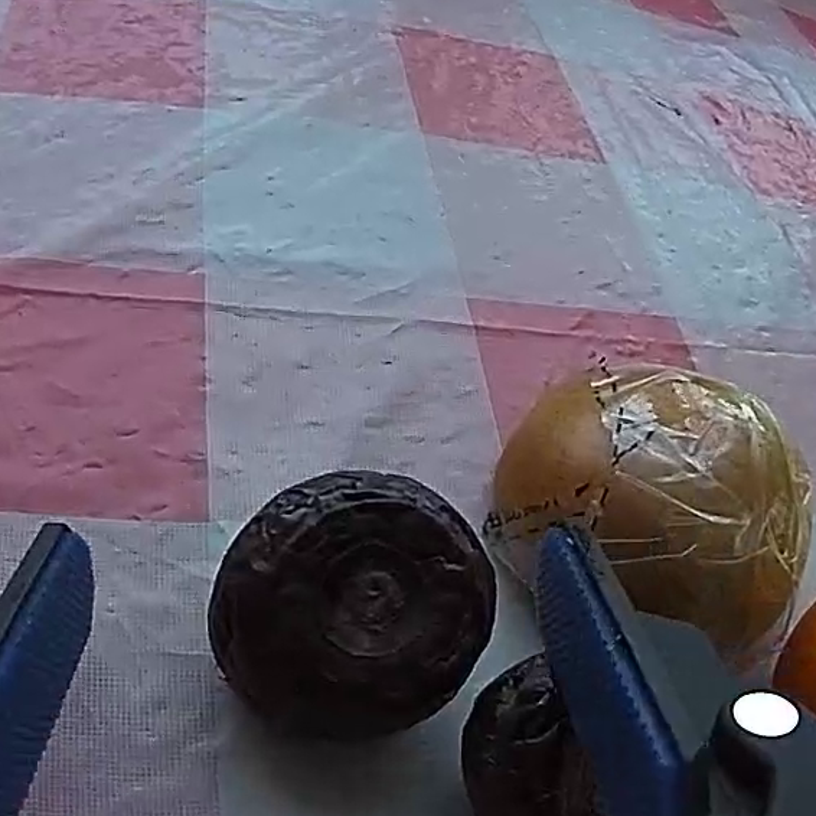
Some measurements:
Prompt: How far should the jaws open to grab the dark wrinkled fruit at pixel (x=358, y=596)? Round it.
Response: About 4 cm.

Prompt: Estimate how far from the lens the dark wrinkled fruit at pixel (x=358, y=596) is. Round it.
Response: About 12 cm.

